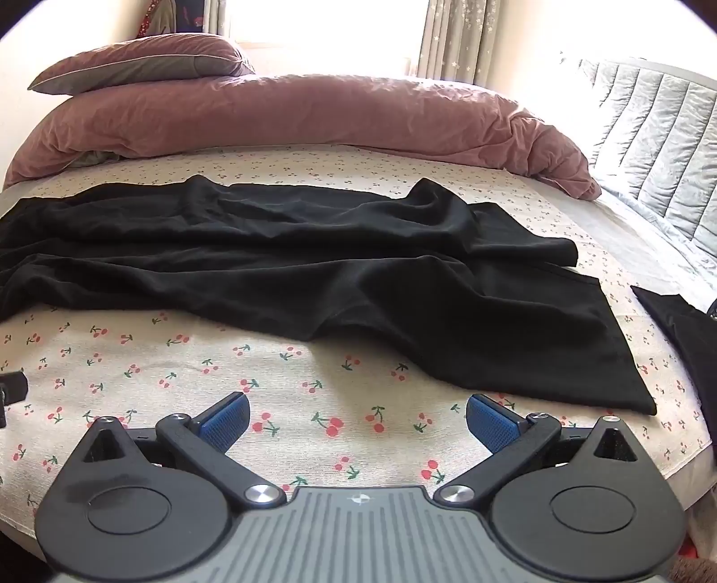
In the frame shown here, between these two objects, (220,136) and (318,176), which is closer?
(318,176)

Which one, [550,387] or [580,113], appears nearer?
[550,387]

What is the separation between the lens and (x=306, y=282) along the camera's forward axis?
9.87 inches

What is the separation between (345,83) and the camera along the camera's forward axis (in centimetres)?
60.9

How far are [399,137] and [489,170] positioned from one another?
0.240m

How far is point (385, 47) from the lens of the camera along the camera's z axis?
1825mm

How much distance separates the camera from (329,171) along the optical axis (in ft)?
1.755

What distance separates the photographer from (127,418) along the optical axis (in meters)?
0.158

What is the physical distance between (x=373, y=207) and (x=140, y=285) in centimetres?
26.4

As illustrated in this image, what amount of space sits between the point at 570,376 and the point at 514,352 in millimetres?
52

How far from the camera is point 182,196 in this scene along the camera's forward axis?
1.222 ft

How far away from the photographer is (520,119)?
2.414ft

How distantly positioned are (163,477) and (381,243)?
294 mm

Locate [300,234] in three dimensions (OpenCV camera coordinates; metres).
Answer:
(-0.059, -0.077, 0.309)

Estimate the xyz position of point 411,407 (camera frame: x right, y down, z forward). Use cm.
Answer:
(3.0, 5.6, 19.9)

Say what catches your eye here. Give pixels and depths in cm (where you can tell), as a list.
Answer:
- grey quilted headboard (649, 134)
- sheet (179, 372): 19.2 cm
- pants (313, 268): 25.2 cm

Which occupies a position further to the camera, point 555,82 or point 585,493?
point 555,82

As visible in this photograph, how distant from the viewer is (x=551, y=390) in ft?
0.685
